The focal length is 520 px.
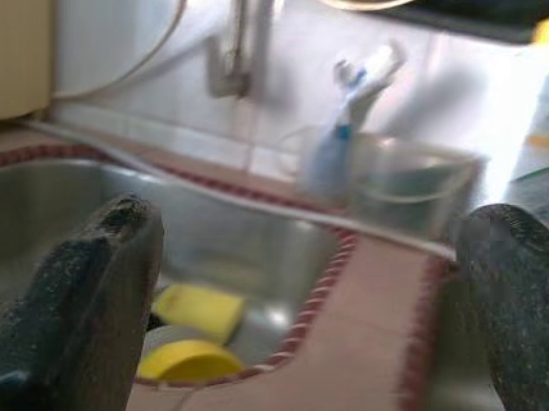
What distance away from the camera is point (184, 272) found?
0.635m

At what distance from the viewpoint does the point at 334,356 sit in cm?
32.3

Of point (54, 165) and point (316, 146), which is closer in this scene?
point (316, 146)

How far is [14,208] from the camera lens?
59.4 centimetres

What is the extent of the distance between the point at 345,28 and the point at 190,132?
0.792 feet

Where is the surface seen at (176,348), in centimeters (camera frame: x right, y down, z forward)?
(-7.5, 10.9, 39.3)

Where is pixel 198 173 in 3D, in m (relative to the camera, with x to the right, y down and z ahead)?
(-0.094, -0.040, 0.626)

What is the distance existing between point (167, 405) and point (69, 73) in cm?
59.2

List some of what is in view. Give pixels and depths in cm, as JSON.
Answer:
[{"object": "sponge", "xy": [196, 309], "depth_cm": 58.3}]

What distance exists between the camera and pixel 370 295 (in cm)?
40.6

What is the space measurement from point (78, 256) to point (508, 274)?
2.57 inches

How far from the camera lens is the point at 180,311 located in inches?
22.70

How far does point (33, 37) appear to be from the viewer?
0.660 metres

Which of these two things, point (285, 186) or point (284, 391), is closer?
point (284, 391)

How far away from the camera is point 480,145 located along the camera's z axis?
502 mm

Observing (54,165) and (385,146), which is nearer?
(385,146)

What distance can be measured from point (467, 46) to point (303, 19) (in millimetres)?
184

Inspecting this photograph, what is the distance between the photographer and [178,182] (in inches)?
23.71
